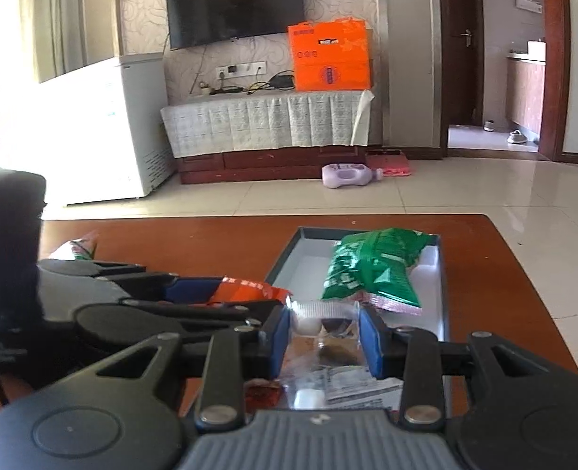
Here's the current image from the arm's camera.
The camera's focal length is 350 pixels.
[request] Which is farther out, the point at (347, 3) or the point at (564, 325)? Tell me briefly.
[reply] The point at (347, 3), by depth.
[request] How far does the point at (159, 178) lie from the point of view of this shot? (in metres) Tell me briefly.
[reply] The depth is 2.16m.
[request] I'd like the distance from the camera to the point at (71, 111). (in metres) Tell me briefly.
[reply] The depth is 1.77m.
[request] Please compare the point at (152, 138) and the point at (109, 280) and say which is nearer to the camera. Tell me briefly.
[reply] The point at (109, 280) is nearer.
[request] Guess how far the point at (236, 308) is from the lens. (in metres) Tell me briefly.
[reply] Roughly 0.19m from the viewpoint.
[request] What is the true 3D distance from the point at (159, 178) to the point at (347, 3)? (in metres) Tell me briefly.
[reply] Straight line: 1.66m.
